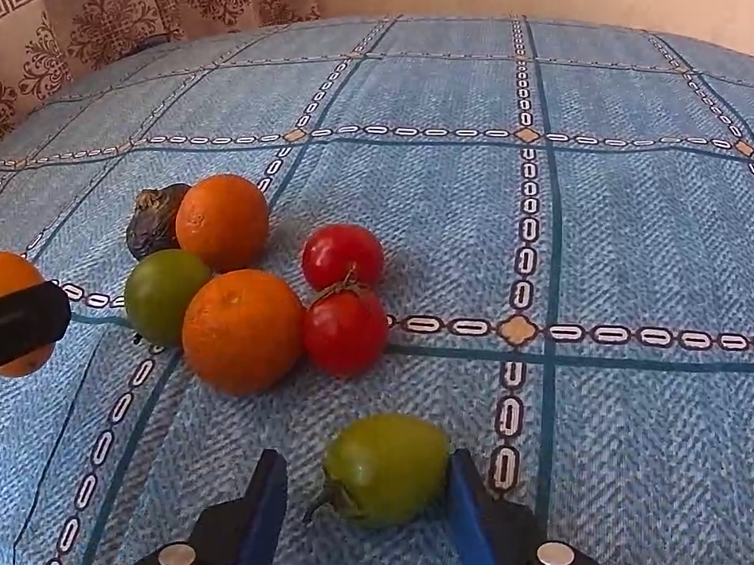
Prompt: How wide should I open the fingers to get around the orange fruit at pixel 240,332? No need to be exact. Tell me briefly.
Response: My estimate is 4 centimetres.

